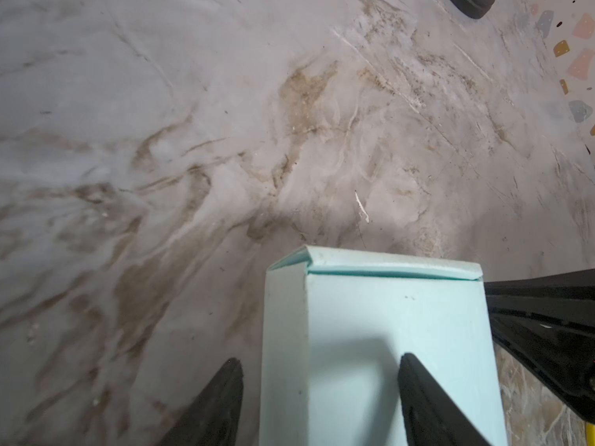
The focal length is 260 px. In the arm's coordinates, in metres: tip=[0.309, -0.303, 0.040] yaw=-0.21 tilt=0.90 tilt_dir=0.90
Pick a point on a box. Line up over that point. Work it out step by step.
Box: pixel (376, 321)
Going straight down, the gripper lands at: (317, 376)
Gap right in the picture ~ 0.017 m
Gap up in the picture ~ 0.018 m
Picture right, in the arm's axes = (cos(yaw), sin(yaw)) = (cos(-0.21), sin(-0.21)) = (0.978, -0.208)
Picture up, in the arm's axes = (-sin(yaw), cos(yaw)) = (0.208, 0.978)
Move = gap right * picture right + gap up * picture up = 0.017 * (0.978, -0.208) + 0.018 * (0.208, 0.978) = (0.020, 0.014) m
Goal = tip + move = (0.309, -0.303) + (0.020, 0.014) = (0.329, -0.289) m
Distance to move = sqrt(0.020**2 + 0.014**2) = 0.024 m
Lined up before moving (within 0.02 m)? 0.024 >= 0.02, so no
